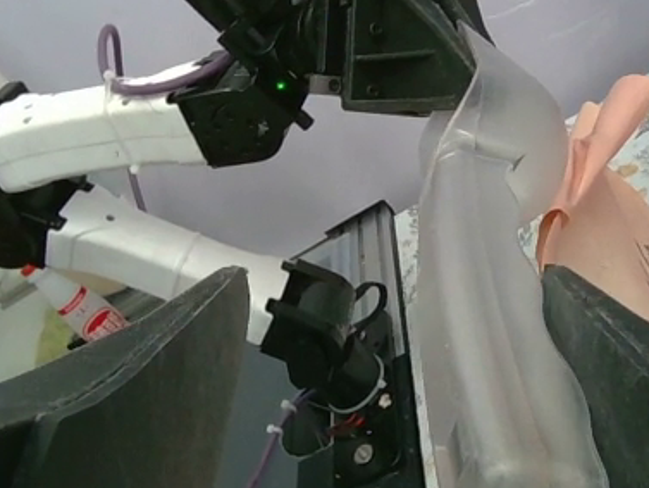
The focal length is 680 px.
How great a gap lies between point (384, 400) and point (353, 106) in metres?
0.384

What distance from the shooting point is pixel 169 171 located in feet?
2.903

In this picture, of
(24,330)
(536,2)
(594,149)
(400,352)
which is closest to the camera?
(594,149)

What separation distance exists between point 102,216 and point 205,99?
0.640 ft

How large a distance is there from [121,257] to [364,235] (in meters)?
0.381

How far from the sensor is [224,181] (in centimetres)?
89.3

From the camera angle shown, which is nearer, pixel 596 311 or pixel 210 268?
pixel 596 311

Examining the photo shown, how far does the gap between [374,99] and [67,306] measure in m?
0.756

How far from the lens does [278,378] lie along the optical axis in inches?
30.86

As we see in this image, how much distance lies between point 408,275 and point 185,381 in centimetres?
67.0

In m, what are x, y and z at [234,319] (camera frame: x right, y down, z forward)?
(-0.018, 0.015, 0.139)

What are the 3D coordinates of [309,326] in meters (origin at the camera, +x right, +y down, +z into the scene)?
(-0.012, 0.068, 0.577)

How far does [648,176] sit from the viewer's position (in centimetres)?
63.4

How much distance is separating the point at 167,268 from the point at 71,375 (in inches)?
19.39

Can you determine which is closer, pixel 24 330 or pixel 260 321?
pixel 260 321

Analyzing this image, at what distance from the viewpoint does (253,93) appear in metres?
0.410

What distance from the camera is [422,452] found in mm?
578

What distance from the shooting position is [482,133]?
7.28 inches

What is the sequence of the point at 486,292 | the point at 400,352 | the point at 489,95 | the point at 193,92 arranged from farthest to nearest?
the point at 400,352 > the point at 193,92 > the point at 489,95 > the point at 486,292

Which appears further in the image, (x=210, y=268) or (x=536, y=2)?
(x=536, y=2)

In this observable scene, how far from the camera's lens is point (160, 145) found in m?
0.472

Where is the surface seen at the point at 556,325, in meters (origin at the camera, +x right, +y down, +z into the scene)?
(0.045, 0.016, 0.129)

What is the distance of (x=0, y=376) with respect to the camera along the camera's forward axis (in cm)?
281.0
